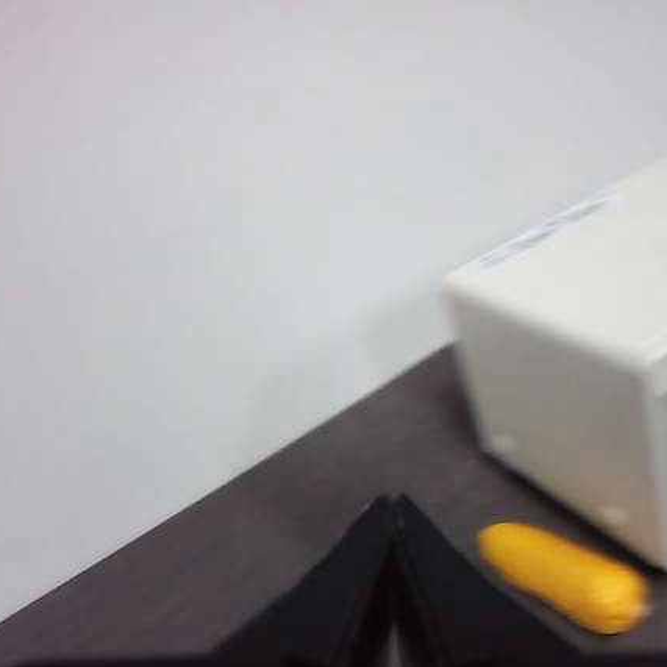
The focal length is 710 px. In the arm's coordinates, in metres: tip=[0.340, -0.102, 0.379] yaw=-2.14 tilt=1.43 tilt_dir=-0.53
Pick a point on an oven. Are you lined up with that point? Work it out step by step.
Oven: pixel (661, 345)
Going straight down, the gripper lands: below the image
Offset right in the image ≈ 0.124 m
Offset up in the image ≈ 0.286 m
Image right, in the arm's axes = (cos(yaw), sin(yaw)) = (cos(-2.14), sin(-2.14)) = (-0.539, -0.842)
Image up, in the arm's axes = (-sin(yaw), cos(yaw)) = (0.842, -0.539)
Move = offset right · image right + offset up · image up = 0.124 · (-0.539, -0.842) + 0.286 · (0.842, -0.539) = (0.174, -0.259) m
Target = tip + move = (0.340, -0.102) + (0.174, -0.259) = (0.514, -0.361) m
Length of the move = √(0.174² + (-0.259)²) = 0.312 m
Lined up (within 0.02 m)? 0.312 ≥ 0.02, so no
